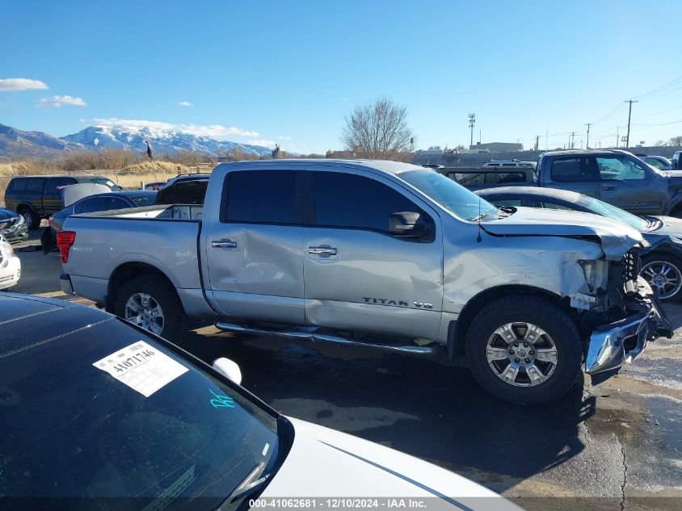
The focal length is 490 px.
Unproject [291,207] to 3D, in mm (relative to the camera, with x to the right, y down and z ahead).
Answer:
(-491, -479, 4852)

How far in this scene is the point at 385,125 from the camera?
143 ft

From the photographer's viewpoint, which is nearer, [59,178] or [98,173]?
[59,178]

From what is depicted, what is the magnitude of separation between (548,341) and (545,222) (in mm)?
1004

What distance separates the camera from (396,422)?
397cm

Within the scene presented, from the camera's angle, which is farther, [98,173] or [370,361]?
[98,173]

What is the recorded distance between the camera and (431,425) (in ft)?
12.8

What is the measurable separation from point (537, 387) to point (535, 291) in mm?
786

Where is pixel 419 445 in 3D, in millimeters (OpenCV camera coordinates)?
(582, 1403, 3632)

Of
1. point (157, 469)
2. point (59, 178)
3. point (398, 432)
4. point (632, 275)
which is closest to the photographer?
point (157, 469)

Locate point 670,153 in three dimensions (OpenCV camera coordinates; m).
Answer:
(34.77, -10.76, 51.88)

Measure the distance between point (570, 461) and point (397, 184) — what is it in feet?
8.43

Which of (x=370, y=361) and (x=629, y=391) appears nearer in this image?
(x=629, y=391)

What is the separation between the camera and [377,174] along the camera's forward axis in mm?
4574

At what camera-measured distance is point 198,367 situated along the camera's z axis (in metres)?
2.38

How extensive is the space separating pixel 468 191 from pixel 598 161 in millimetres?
6054

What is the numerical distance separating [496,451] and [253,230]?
2.94m

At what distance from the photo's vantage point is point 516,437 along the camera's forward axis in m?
3.70

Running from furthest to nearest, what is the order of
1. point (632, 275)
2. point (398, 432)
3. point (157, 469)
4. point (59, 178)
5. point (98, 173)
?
1. point (98, 173)
2. point (59, 178)
3. point (632, 275)
4. point (398, 432)
5. point (157, 469)

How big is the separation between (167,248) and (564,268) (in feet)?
12.7

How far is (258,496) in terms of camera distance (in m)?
1.72

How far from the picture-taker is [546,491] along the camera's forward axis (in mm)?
3085

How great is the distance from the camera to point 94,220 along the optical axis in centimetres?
570
